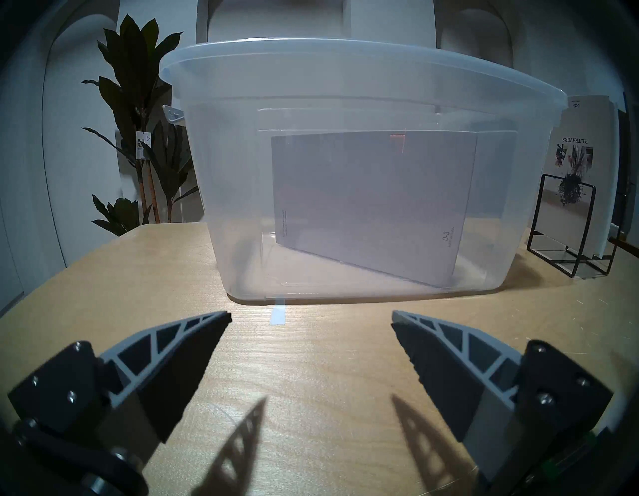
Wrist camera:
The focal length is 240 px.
> The storage box width?
Options: 0.225 m | 0.387 m
0.225 m
> What's the actual width across the white book at pixel (376,200)?
Options: 0.125 m | 1.111 m | 0.259 m | 0.537 m
0.125 m
> I want to know how far the storage box at pixel (247,93) is from the white book at pixel (376,200).
Options: 0.132 m | 0.248 m | 0.071 m
0.132 m
> Which is the closer of the two, the white book at pixel (376,200) or the storage box?
Options: the storage box | the white book
the storage box
